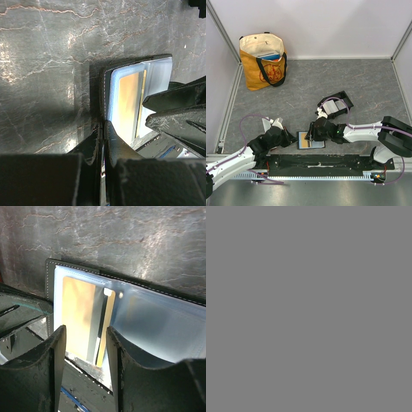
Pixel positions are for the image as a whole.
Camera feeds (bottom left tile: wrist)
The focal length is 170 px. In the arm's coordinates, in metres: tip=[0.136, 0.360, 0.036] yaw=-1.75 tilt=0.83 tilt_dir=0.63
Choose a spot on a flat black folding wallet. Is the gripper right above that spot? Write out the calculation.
Flat black folding wallet: at (165, 320)
Where the gripper would land: (93, 324)
Error right in the picture ≈ 0.060 m
Error up in the picture ≈ 0.017 m
Picture right, in the arm's axes = (cos(yaw), sin(yaw)) = (cos(-1.75), sin(-1.75)) = (-0.178, -0.984)
Picture up, in the arm's axes = (-sin(yaw), cos(yaw)) = (0.984, -0.178)
Move = error right × picture right + error up × picture up = 0.060 × (-0.178, -0.984) + 0.017 × (0.984, -0.178) = (0.006, -0.062) m
Goal = tip + move = (0.136, 0.360) + (0.006, -0.062) = (0.142, 0.298) m
Length of the move = √(0.006² + (-0.062)²) = 0.062 m
Lined up (within 0.02 m)? 0.062 ≥ 0.02, so no
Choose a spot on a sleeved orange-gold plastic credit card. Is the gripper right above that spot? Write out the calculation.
Sleeved orange-gold plastic credit card: at (78, 311)
Where the gripper would land: (93, 324)
Error right in the picture ≈ -0.017 m
Error up in the picture ≈ 0.010 m
Picture right, in the arm's axes = (cos(yaw), sin(yaw)) = (cos(-1.75), sin(-1.75)) = (-0.178, -0.984)
Picture up, in the arm's axes = (-sin(yaw), cos(yaw)) = (0.984, -0.178)
Move = error right × picture right + error up × picture up = -0.017 × (-0.178, -0.984) + 0.010 × (0.984, -0.178) = (0.013, 0.015) m
Goal = tip + move = (0.136, 0.360) + (0.013, 0.015) = (0.149, 0.375) m
Length of the move = √(0.013² + 0.015²) = 0.01985 m
Lined up (within 0.02 m)? 0.01985 < 0.02, so yes
